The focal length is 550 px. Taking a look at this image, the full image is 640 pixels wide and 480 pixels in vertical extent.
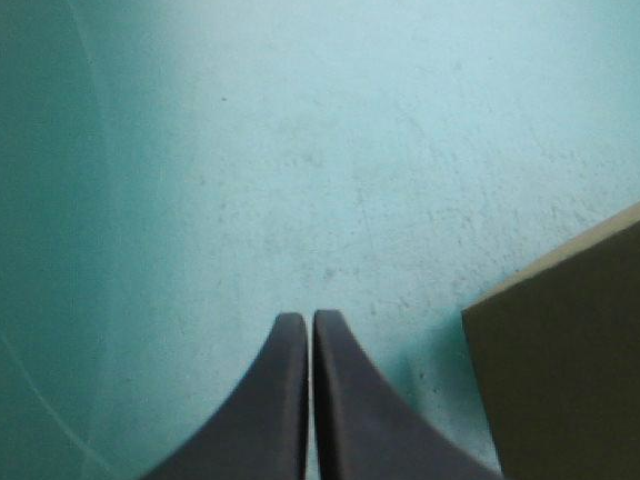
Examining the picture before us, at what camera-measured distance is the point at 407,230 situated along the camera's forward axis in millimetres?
377

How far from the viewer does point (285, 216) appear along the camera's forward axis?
35.5cm

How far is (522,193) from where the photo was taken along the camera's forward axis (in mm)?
420

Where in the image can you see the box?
[587,381]

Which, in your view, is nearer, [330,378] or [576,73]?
[330,378]

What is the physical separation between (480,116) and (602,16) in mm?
216

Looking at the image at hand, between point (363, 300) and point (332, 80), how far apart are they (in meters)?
0.18

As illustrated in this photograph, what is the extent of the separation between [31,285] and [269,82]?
213 millimetres

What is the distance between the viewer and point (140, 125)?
356 millimetres

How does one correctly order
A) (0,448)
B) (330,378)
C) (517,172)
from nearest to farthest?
(330,378) → (0,448) → (517,172)

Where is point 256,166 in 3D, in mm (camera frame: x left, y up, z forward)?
(43, 50, 366)

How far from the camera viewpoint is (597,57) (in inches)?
20.25

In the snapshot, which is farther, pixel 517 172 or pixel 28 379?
pixel 517 172

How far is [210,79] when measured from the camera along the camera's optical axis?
0.39 m

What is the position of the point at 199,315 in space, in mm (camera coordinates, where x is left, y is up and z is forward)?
(68, -42, 312)

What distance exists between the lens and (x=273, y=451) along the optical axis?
0.07m

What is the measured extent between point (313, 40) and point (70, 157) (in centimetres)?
21.1

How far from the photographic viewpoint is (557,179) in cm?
43.6
